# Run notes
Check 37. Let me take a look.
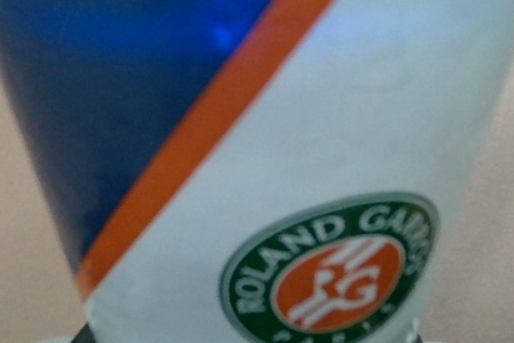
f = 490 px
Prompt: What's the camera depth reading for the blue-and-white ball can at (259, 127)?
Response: 6.2 cm

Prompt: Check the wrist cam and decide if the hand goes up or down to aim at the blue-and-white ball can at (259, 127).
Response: Up

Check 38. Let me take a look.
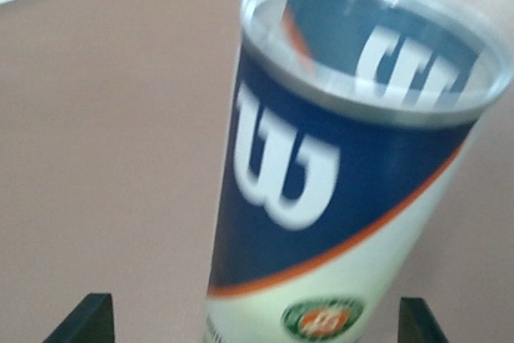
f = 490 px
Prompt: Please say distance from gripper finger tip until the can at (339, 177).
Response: 7.1 cm

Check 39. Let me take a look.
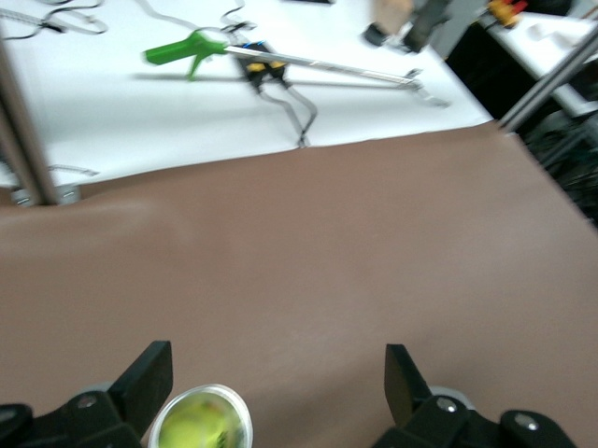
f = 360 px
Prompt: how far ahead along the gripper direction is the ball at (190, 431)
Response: 12.3 cm

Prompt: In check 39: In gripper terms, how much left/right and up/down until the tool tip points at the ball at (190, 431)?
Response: 8.2 cm left; 11.8 cm down

